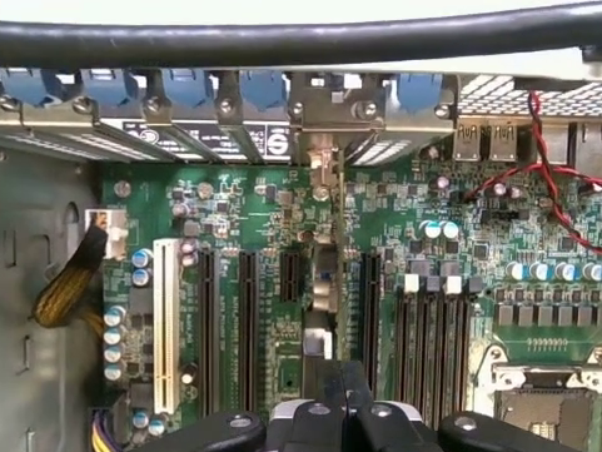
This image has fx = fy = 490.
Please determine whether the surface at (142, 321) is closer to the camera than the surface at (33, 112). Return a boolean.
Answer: False
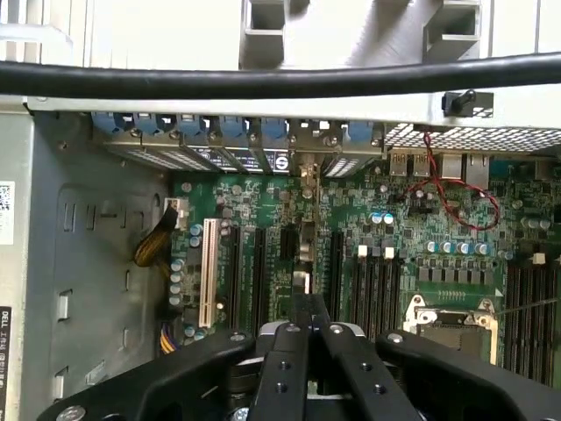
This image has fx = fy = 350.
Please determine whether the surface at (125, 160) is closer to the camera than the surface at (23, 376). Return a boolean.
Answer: False
